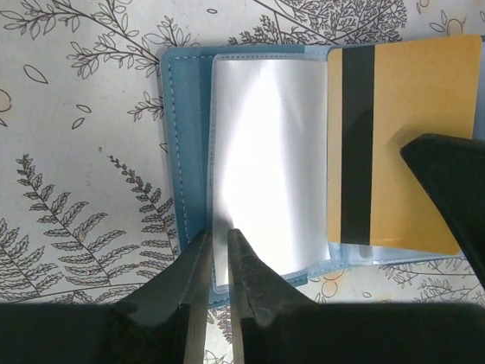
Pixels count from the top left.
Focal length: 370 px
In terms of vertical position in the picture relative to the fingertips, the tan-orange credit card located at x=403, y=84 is further up.
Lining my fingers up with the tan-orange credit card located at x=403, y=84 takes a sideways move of 3 in right.
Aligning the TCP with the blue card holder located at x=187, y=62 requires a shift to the left.
